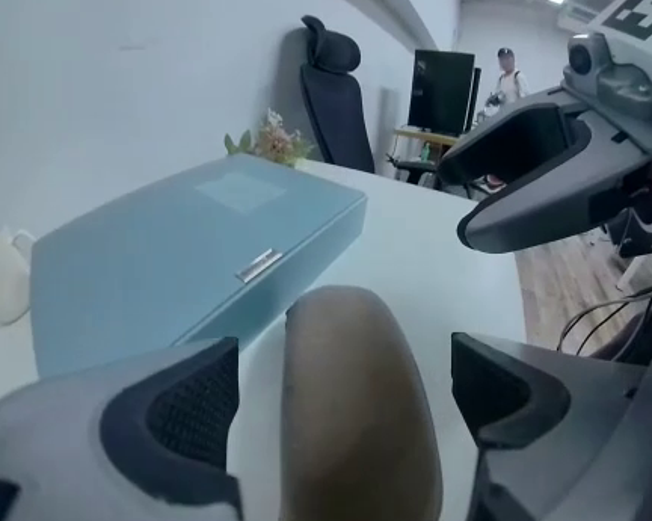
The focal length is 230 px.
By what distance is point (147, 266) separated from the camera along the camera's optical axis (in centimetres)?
14.9

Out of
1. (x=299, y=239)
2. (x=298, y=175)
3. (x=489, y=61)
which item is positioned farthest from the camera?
(x=489, y=61)

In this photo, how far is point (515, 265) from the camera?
25.2 centimetres

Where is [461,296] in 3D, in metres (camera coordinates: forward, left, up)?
(0.218, -0.141, -0.042)

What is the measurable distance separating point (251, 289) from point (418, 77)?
4.904 feet

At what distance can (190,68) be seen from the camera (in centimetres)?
36.9

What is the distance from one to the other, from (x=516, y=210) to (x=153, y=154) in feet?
1.947

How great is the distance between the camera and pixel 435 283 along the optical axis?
0.766 ft

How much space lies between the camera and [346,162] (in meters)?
0.722

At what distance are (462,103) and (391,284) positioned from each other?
52.25 inches

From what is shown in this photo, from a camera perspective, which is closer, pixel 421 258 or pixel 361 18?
pixel 421 258

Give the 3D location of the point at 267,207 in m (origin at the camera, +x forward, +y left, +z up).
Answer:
(0.221, 0.058, 0.052)

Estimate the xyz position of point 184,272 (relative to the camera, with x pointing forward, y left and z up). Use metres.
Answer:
(0.149, 0.099, -0.010)

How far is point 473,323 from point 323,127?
62.3cm

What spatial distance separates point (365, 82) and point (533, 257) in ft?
5.718

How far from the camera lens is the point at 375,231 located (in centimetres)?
30.7

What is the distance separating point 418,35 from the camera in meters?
1.298

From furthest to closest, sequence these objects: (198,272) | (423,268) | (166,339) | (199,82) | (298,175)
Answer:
(199,82) > (298,175) > (423,268) > (198,272) > (166,339)

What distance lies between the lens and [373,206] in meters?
0.368

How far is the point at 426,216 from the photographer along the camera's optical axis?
0.349 meters

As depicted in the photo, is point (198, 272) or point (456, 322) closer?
point (198, 272)

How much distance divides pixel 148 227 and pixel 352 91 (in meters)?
0.907

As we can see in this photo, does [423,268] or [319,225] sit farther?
[423,268]
